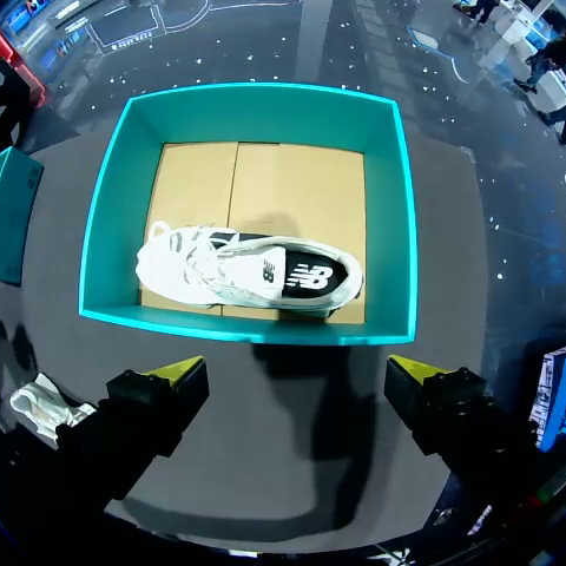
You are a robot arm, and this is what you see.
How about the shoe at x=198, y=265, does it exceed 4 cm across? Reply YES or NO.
YES.
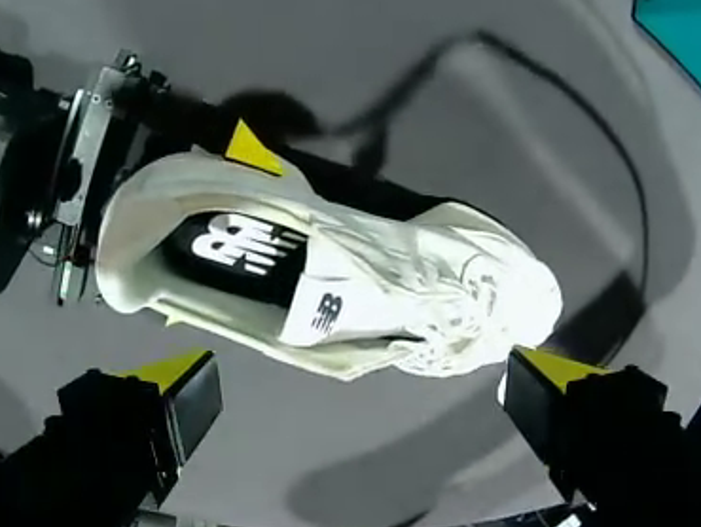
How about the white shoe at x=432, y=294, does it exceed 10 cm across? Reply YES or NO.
NO.
